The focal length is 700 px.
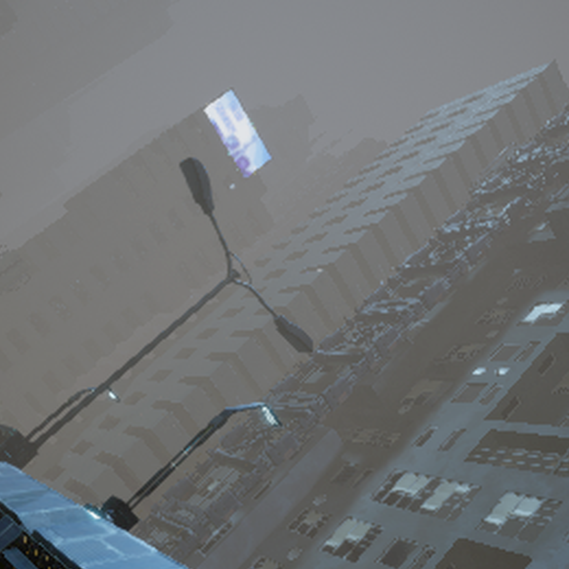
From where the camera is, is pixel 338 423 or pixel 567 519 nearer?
pixel 567 519

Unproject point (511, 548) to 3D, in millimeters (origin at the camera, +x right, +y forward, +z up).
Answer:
(7436, 22342, -8760)

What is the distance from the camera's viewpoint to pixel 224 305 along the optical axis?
67.0m

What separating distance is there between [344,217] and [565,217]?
35659mm

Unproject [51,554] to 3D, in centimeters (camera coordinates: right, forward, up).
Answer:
(-255, 712, -297)

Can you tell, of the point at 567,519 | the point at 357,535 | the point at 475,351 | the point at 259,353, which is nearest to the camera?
the point at 567,519

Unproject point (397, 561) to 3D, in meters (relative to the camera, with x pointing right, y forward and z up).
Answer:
(4.15, 24.62, -10.25)

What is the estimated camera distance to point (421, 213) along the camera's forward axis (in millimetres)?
65865

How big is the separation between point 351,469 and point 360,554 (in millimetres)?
5897

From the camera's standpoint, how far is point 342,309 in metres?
59.9

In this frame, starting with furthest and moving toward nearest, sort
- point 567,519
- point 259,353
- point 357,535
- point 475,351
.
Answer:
point 259,353, point 475,351, point 357,535, point 567,519

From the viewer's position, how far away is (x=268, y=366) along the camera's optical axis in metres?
55.2

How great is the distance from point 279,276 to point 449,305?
31.5 metres

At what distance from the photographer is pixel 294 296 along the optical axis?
57.6 m

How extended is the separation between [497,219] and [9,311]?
175 feet

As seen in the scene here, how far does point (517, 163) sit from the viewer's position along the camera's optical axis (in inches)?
1874

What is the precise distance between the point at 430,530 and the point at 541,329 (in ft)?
41.4

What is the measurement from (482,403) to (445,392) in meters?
2.39

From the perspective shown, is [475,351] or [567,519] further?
[475,351]

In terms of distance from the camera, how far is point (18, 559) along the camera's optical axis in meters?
7.60

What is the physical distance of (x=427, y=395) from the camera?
111 feet

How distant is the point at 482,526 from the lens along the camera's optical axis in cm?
2407

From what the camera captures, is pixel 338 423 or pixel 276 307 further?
pixel 276 307
